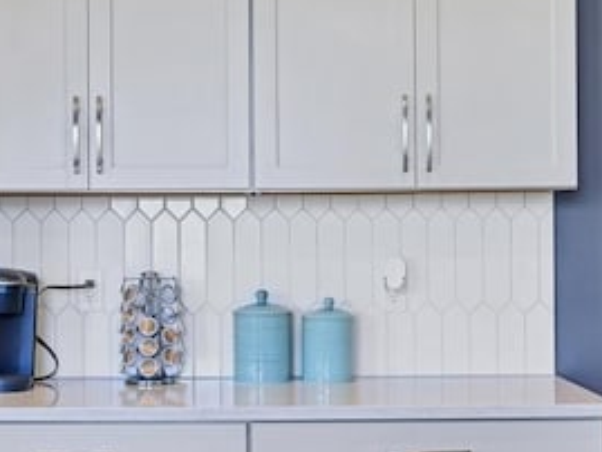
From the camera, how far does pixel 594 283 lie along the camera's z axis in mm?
2672

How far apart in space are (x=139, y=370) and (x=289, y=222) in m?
0.58

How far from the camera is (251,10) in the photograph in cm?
241

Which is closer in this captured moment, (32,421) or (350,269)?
(32,421)

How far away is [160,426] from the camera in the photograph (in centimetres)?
212

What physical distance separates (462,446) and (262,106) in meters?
0.94

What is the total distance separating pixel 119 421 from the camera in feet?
6.95

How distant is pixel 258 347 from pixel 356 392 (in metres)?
0.30

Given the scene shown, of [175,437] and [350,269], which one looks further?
[350,269]

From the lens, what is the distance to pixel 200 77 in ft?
7.91

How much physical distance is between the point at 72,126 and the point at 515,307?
1291 mm

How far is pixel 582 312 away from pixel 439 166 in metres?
0.63

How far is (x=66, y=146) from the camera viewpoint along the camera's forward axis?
2.40 metres

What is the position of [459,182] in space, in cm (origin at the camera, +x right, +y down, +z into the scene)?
(39, -11, 243)

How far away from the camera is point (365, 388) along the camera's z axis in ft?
7.96

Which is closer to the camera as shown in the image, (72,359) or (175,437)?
(175,437)

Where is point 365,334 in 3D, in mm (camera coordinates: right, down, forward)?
(178, 301, 2678)

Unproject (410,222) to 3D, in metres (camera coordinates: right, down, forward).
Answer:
(0.30, -0.01, 2.70)

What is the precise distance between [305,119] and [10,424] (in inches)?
39.7

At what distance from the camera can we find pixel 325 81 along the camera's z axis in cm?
241

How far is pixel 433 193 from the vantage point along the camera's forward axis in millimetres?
2690
